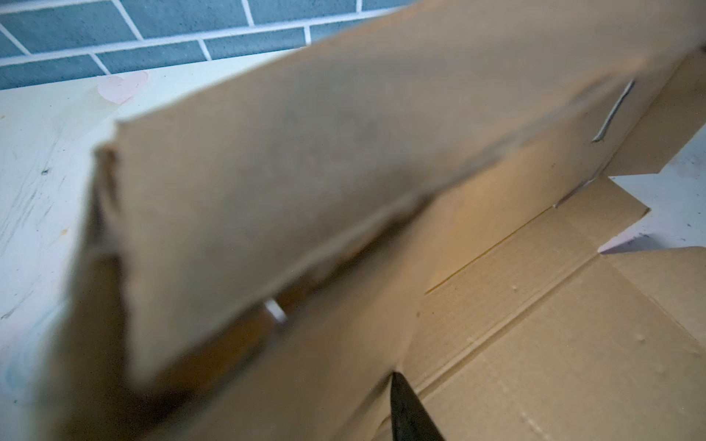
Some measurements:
Estimate the distance between the camera and the point at [610, 229]. Use inches. A rough figure will do.
7 in
Estimate the distance between the camera and the point at [462, 324]. Use inches. A rough figure will do.
6 in
Estimate the distance between the camera and the point at [507, 337]. Use inches. A rough figure will do.
6 in
Estimate the distance between the camera and the point at [76, 83]. Use inches. A rough figure will do.
11 in
Estimate the distance between the camera and the point at [99, 96]. Use inches. A rough figure will do.
10 in
Estimate the distance between the camera and the point at [438, 372]. Use inches. A rough figure will do.
6 in
How far off is the point at [75, 151] from whoever took this picture? Use inches. A rough figure will do.
9 in
what is distance between the point at [438, 372] and the point at [76, 83]
Use inches. A rough figure will do.
18 in
